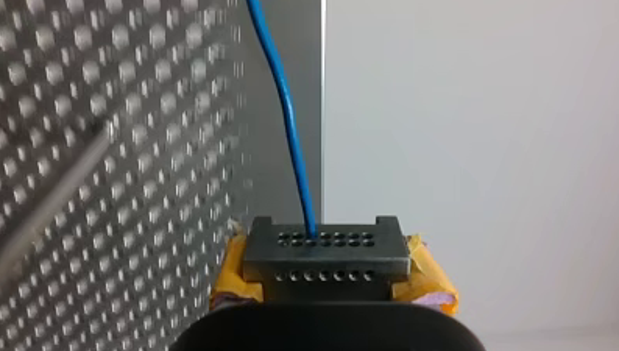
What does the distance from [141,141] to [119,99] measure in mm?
28

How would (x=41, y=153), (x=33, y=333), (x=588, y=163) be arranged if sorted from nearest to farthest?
(x=41, y=153)
(x=33, y=333)
(x=588, y=163)

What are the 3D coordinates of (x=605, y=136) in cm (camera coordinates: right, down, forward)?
(61.6, -8.1, 97.2)

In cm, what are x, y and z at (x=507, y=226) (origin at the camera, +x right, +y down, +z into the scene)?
(46.8, 12.2, 110.4)

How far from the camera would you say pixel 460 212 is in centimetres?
105.9

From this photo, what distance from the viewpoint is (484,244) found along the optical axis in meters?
1.13

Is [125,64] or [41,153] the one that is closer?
[125,64]

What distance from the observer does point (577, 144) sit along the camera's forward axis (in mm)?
979

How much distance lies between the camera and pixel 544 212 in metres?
1.09

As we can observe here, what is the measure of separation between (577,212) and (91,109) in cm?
112.0

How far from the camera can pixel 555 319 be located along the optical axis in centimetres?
125.8

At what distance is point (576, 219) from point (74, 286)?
1.11 m

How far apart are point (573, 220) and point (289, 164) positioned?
102.7 centimetres

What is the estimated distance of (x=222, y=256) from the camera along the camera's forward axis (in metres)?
0.34

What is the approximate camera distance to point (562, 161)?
3.315 ft

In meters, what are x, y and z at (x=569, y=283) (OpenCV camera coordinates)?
(0.671, 0.277, 1.199)

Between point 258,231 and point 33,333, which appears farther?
point 33,333

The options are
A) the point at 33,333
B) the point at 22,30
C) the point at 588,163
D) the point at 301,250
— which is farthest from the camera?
the point at 588,163

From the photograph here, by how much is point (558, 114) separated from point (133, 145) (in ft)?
2.88

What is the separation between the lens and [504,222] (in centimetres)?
109.8

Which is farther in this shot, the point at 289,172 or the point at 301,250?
the point at 289,172

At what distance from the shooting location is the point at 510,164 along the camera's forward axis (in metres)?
1.01

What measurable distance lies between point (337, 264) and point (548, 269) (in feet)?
4.04
